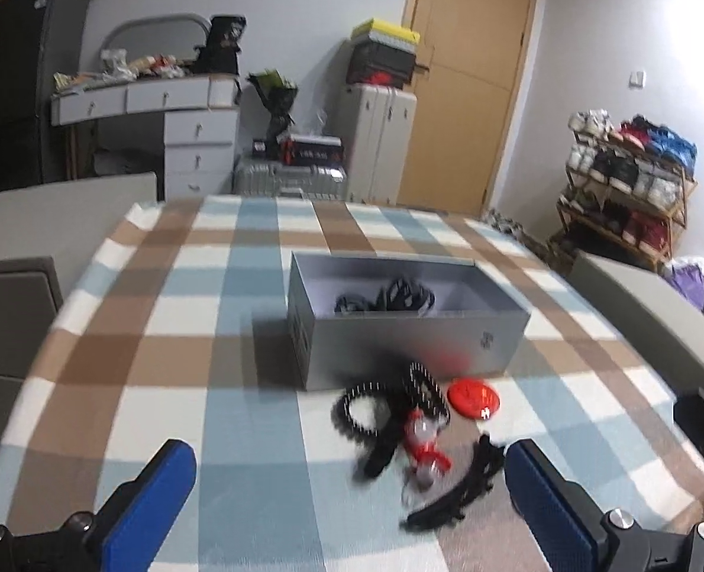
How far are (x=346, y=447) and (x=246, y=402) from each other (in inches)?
2.91

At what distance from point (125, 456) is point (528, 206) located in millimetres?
2519

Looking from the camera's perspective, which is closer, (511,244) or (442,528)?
(442,528)

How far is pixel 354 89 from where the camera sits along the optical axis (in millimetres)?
1650

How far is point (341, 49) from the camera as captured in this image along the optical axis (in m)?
1.819

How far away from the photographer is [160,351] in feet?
0.839

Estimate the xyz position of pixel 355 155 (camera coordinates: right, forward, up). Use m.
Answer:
(0.019, 1.666, 0.626)

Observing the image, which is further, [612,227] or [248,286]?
[612,227]

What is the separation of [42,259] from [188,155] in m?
1.447

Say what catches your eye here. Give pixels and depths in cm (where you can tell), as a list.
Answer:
- long black toothed band (459, 493)
- checked tablecloth (243, 410): 22.1 cm
- red round disc (474, 397): 26.0 cm

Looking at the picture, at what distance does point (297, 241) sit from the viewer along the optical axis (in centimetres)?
48.8

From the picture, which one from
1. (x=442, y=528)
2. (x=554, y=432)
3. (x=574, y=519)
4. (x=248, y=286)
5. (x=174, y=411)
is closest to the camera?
(x=574, y=519)

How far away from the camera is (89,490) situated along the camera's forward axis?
0.141m

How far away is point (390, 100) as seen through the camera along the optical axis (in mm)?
1564

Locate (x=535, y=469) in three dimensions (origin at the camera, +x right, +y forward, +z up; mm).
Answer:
(49, 78, -47)

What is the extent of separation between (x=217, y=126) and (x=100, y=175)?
694 mm

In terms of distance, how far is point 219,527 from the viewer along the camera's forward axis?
0.146m

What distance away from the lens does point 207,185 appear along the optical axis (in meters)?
1.621
